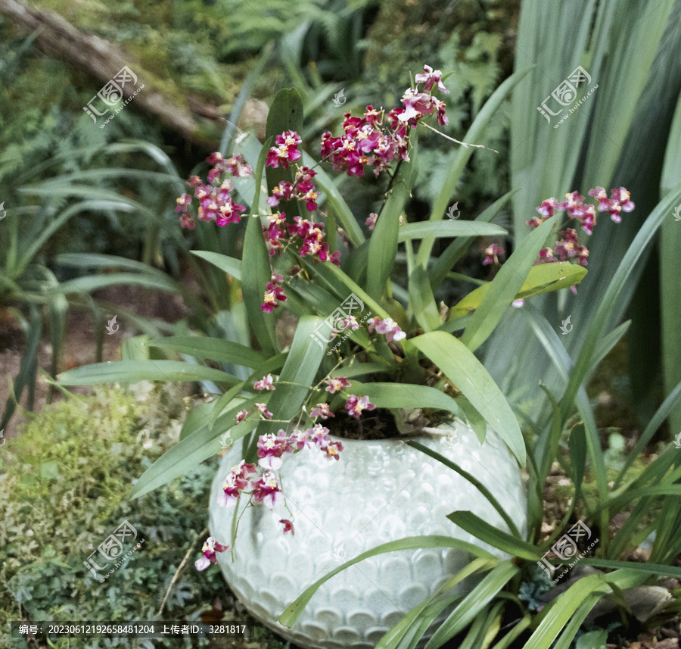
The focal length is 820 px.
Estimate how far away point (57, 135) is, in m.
0.960
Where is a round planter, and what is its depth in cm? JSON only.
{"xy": [357, 527], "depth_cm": 52.5}
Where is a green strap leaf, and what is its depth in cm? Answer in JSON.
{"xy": [373, 552], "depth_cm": 49.8}
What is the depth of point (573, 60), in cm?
67.8
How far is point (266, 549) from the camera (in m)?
0.533
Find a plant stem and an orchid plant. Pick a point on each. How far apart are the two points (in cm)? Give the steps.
Plant stem: at (180, 569), depth ≈ 64.1 cm
Orchid plant: at (352, 297), depth ≈ 53.4 cm
Offset in the image plane ≈ 24.7 cm
Depth offset = 64.1 − 53.4 = 10.7 cm
Total distance = √(offset in the image plane² + depth offset²) = √(24.7² + 10.7²) = 26.9 cm
